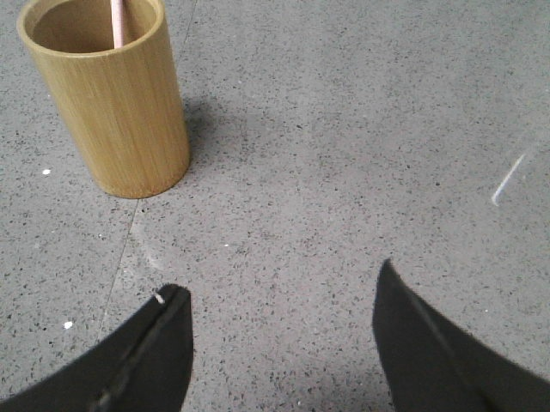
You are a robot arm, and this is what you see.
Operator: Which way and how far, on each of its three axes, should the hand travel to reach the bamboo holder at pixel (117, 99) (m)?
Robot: Move the gripper 0.095 m to the left, 0.036 m up and 0.156 m forward.
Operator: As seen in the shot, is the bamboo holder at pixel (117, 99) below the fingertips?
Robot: No.
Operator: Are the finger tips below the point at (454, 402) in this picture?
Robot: No.
